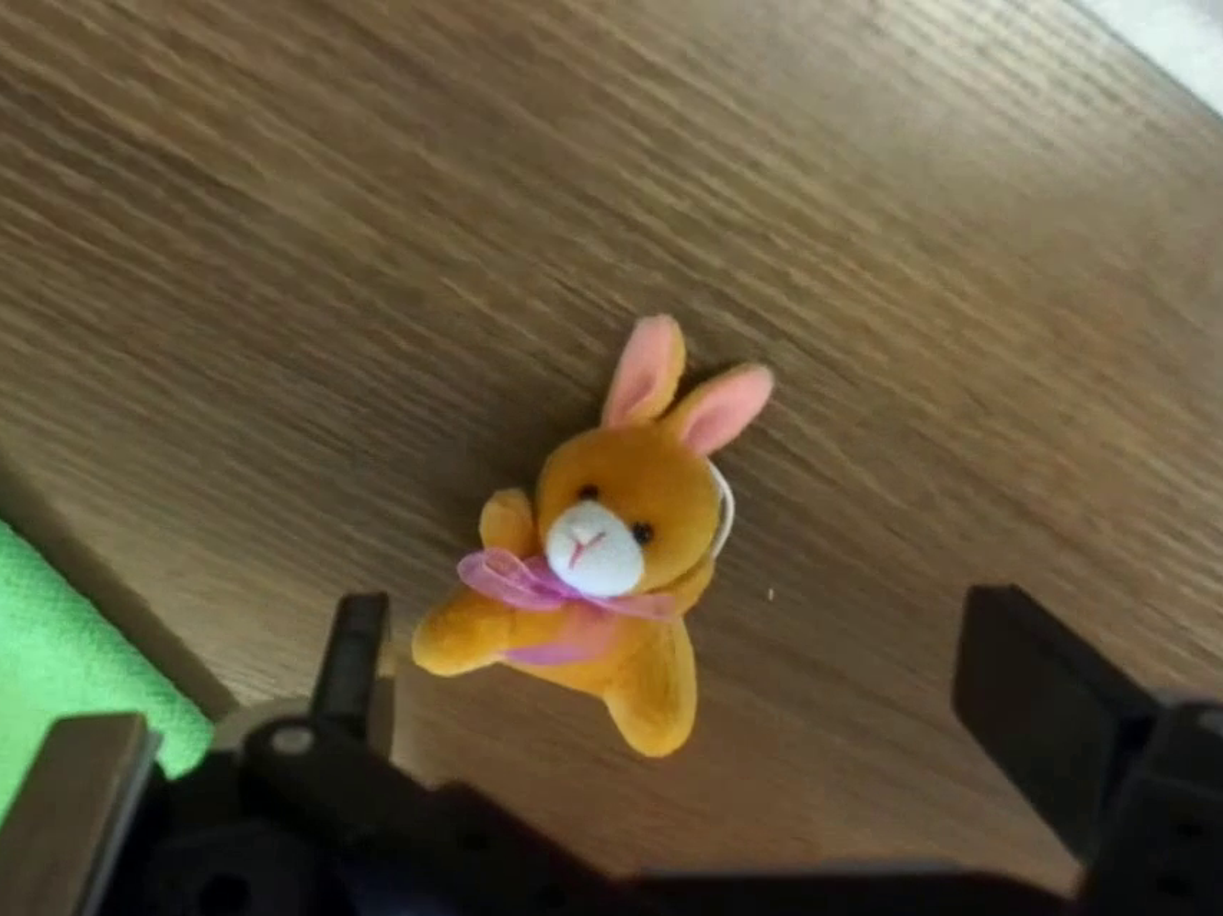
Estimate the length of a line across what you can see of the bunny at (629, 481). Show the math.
True size ≈ 7.4 cm
Edges: (553, 681), (683, 343)
Apparent size = √((683 − 553)² + (681 − 343)²) = 362 px
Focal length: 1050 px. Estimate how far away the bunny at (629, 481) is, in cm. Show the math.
Distance = focal length × true size ÷ apparent size = 1050 × 7.4 ÷ 362 = 21.5 cm
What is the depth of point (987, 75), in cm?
20.0
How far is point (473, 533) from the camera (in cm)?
23.6
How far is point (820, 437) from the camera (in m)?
0.231
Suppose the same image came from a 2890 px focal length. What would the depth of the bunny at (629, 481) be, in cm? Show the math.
Distance = focal length × true size ÷ apparent size = 2890 × 7.4 ÷ 362 = 59.1 cm
